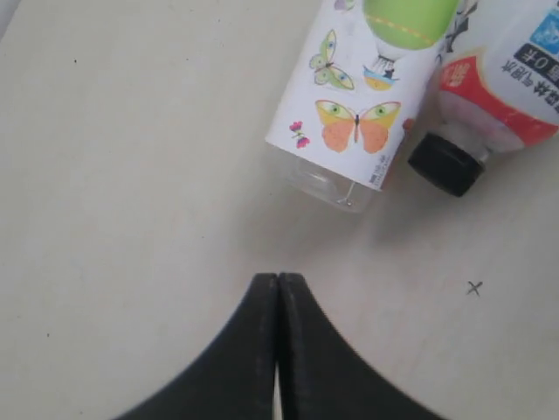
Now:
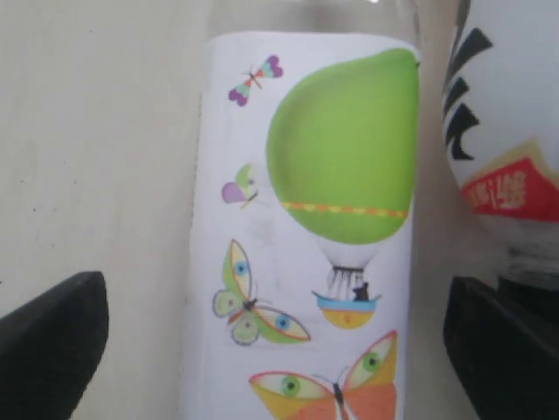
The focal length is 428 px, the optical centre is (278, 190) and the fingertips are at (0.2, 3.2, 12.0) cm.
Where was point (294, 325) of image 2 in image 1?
[348, 80]
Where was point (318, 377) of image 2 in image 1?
[350, 109]
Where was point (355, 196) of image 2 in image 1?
[405, 20]
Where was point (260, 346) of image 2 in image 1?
[327, 87]
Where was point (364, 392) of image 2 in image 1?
[371, 124]
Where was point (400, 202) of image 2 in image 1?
[431, 34]
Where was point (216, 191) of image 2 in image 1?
[332, 2]
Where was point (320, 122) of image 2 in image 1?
out of view
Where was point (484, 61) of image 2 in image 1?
out of view
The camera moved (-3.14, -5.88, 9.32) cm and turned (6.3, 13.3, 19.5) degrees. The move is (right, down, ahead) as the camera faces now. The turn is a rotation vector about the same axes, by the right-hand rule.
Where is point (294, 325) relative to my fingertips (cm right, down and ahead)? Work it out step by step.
Same point in image 1: (348, 80)
Lens distortion: small
With the camera's turn undone = (348, 80) rotated by (-6.3, -13.3, -19.5) degrees = (217, 129)
Disparity in y = 129 - 325 = -196 px
Pixels from centre = 129 - 190 = -61 px
Depth = (focal length * move down - pixels from centre * move ahead) / disparity = (428 * (-5.88) - (-61) * 9.32) / (-196) = (-2516.64 - (-568.52)) / (-196) = -1948.12 / (-196) = 9.9 cm
Right of the camera = (x - centre x) * depth / focal length = (294 - 278) * 9.9 / 428 = 0.4 cm
Down from the camera = (y - centre y) * depth / focal length = (325 - 190) * 9.9 / 428 = 3.1 cm
Offset = (right, down, depth) - fingertips = (0.4, 3.1, 9.9) - (0.2, 3.2, 12.0) = (0.2, -0.1, -2.1) cm
Is that point where the fingertips would close? yes
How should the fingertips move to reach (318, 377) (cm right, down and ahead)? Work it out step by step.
Same point in image 1: (350, 109)
Lens distortion: small
With the camera's turn undone = (350, 109) rotated by (-6.3, -13.3, -19.5) degrees = (229, 154)
Disparity in y = 154 - 377 = -223 px
Pixels from centre = 154 - 190 = -36 px
Depth = (focal length * move down - pixels from centre * move ahead) / disparity = (428 * (-5.88) - (-36) * 9.32) / (-223) = (-2516.64 - (-335.52)) / (-223) = -2181.12 / (-223) = 9.8 cm
Right of the camera = (x - centre x) * depth / focal length = (318 - 278) * 9.8 / 428 = 0.9 cm
Down from the camera = (y - centre y) * depth / focal length = (377 - 190) * 9.8 / 428 = 4.3 cm
Offset = (right, down, depth) - fingertips = (0.9, 4.3, 9.8) - (0.2, 3.2, 12.0) = (0.7, 1.1, -2.2) cm
Is that point where the fingertips would close? yes
